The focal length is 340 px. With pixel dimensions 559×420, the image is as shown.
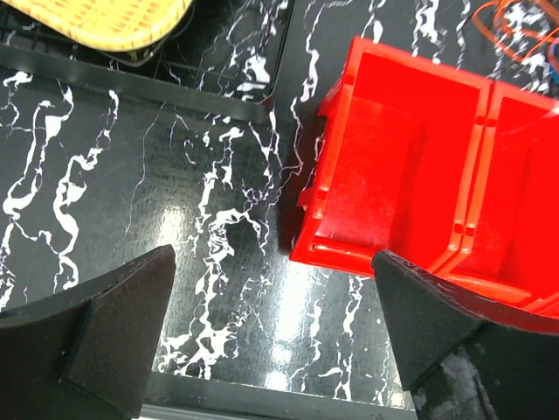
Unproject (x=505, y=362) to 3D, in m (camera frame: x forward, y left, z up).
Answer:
(0.067, -0.045, -0.030)

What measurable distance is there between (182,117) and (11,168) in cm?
15.3

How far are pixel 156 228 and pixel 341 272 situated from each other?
179 mm

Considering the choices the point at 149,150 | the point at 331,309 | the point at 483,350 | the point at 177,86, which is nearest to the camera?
the point at 483,350

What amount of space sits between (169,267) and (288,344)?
0.218 meters

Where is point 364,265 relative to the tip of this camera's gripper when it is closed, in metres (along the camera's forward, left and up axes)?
(0.142, -0.074, -0.025)

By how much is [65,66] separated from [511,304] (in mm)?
433

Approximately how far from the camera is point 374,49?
255 millimetres

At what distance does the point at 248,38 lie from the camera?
0.323m

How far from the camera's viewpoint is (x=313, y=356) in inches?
12.85

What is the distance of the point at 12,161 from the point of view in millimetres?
293

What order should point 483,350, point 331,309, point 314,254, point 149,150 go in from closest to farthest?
point 483,350 → point 314,254 → point 149,150 → point 331,309

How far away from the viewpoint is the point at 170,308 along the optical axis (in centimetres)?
30.9

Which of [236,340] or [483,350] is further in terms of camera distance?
[236,340]

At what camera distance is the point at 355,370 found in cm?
33.2

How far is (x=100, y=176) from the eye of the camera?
302mm

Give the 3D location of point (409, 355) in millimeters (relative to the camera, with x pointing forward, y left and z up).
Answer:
(113, -43, -48)

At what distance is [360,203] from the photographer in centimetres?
33.0

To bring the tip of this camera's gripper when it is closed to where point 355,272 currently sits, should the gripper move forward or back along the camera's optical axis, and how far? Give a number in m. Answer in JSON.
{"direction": "forward", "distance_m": 0.150}

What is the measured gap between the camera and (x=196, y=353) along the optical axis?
312 mm

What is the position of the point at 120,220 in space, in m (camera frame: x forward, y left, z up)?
(0.304, 0.143, -0.006)

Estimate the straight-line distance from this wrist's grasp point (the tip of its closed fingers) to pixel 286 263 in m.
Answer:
0.177

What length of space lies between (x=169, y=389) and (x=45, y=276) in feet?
0.492

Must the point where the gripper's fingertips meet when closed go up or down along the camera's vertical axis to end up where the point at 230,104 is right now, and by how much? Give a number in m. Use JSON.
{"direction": "up", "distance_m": 0.103}

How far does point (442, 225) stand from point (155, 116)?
0.875 feet

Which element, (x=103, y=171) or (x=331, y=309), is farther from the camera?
(x=331, y=309)

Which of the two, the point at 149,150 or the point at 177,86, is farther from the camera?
the point at 149,150
